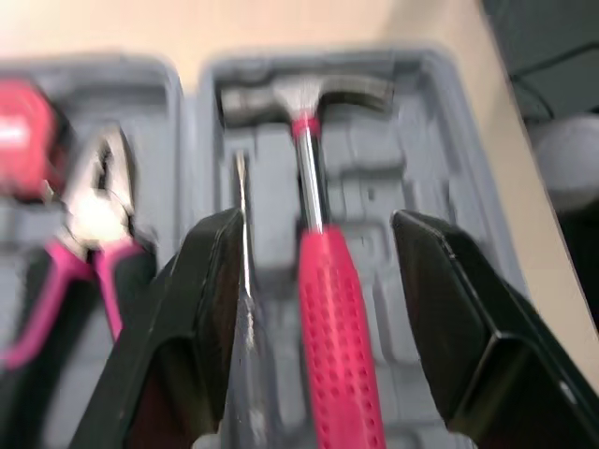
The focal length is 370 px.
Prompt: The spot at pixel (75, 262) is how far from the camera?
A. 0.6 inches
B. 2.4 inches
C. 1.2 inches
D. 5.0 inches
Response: D.

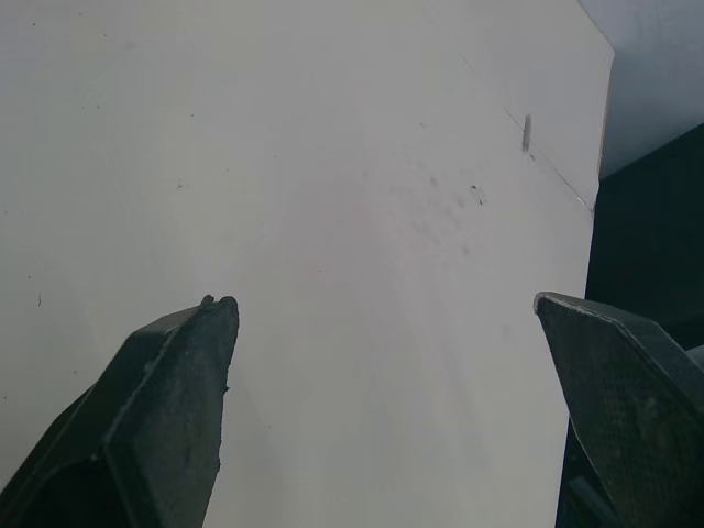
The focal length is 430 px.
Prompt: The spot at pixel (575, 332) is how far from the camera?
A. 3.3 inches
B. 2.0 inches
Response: A.

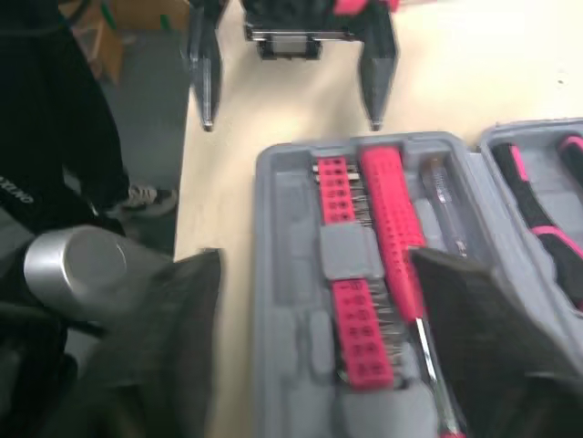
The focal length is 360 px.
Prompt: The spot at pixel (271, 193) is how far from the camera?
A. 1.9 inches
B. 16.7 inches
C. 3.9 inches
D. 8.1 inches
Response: D.

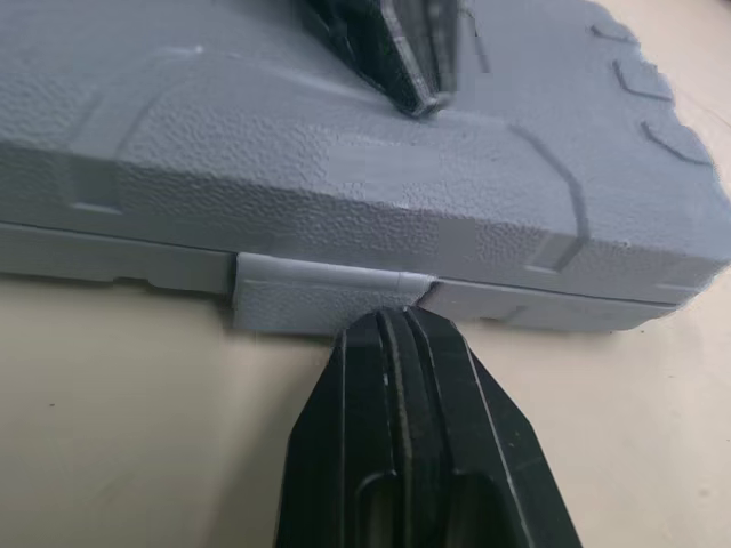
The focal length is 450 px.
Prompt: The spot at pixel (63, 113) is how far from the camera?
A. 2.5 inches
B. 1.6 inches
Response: A.

